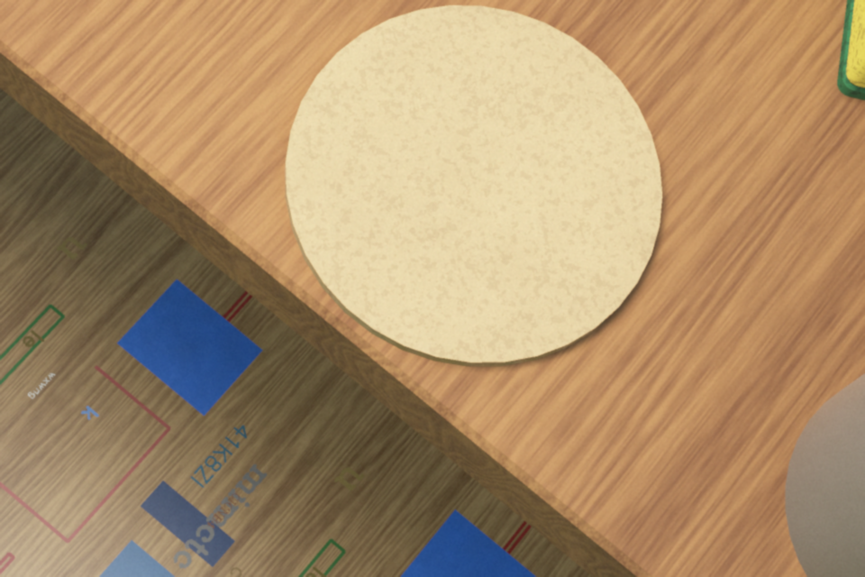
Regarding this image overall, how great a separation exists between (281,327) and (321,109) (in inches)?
29.19

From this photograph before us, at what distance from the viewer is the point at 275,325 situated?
119.6 cm

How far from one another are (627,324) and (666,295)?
0.013 metres

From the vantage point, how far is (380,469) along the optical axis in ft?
3.861

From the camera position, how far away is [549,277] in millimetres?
456

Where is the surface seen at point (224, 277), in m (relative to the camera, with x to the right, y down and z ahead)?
(-0.136, -0.007, 1.201)

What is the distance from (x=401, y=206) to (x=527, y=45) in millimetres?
56

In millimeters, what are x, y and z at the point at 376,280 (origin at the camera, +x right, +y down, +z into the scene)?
(-14, -2, 450)

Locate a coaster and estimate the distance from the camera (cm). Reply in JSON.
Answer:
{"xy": [472, 186], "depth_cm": 46.1}

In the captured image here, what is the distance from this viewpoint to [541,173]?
1.525ft

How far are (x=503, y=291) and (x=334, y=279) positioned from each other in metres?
0.042

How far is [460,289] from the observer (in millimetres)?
452

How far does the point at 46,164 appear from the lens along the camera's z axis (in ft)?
3.958

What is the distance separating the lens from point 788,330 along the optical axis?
0.466 meters

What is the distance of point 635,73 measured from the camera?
1.580 feet

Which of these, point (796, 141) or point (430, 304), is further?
point (796, 141)
